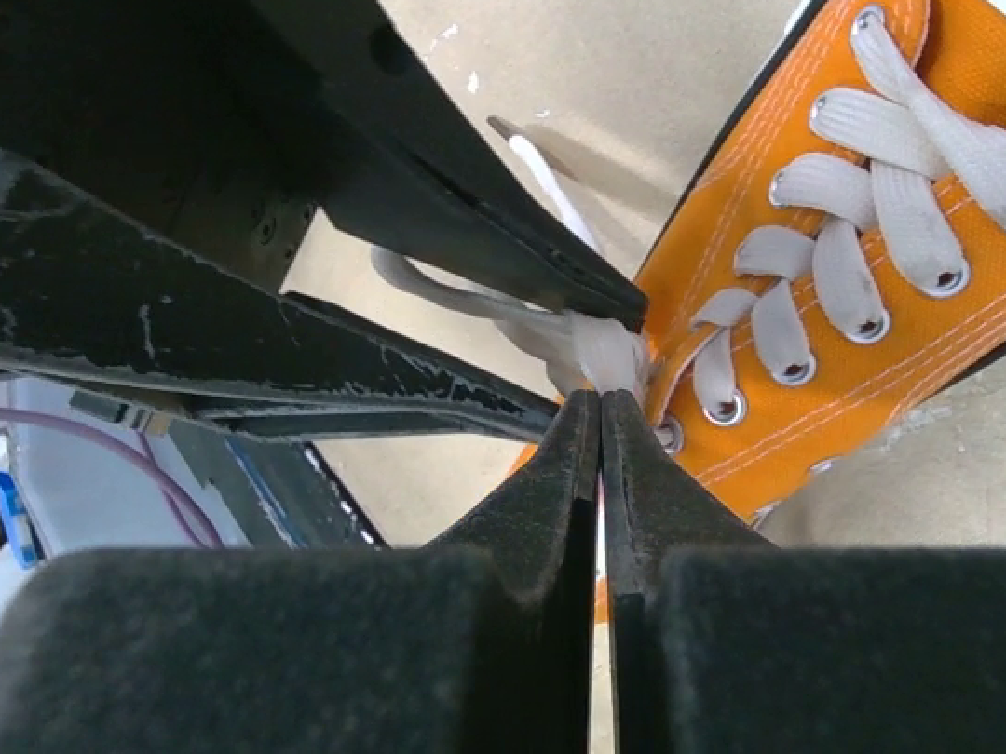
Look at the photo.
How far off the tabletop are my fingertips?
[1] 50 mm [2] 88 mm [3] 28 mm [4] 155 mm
[2] 88 mm
